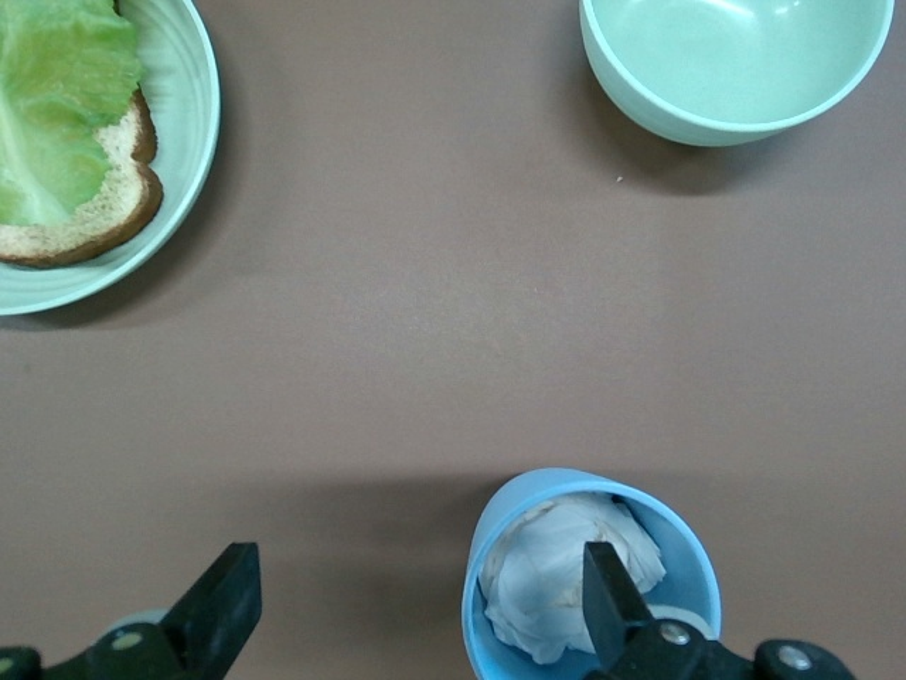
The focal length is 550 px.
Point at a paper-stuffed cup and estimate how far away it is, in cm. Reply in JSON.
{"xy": [690, 588], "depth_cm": 18.5}
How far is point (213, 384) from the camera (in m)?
0.271
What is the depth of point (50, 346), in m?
0.272
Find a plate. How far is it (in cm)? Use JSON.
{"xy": [180, 85], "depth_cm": 27.9}
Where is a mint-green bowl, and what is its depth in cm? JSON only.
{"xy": [702, 71], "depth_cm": 27.4}
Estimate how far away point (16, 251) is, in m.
0.257
